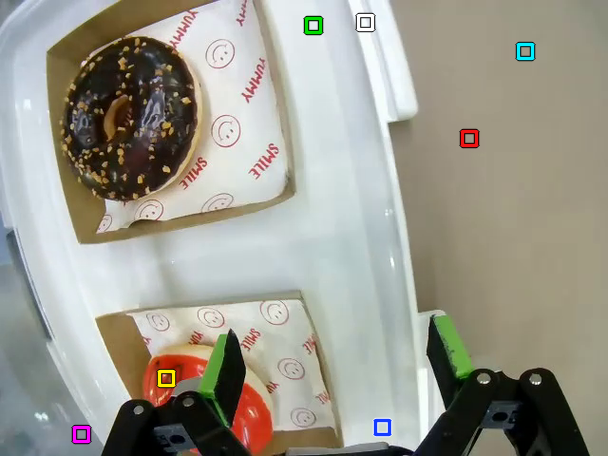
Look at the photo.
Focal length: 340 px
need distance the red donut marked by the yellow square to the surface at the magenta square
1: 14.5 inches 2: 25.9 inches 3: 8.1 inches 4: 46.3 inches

3

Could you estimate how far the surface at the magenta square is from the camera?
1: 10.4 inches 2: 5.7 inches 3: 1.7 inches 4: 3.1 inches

1

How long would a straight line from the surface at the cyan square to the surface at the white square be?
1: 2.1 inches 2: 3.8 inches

2

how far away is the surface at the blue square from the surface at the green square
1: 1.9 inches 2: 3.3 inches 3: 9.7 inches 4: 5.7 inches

3

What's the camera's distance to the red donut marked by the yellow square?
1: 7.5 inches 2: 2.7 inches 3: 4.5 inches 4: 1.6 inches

1

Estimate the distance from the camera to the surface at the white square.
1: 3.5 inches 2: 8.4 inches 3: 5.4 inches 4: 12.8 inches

3

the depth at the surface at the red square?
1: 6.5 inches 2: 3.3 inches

1

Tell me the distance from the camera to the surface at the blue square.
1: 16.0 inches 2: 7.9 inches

2

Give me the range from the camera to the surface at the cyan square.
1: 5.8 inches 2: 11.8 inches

1

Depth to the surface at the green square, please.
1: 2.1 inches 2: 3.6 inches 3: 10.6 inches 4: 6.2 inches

4

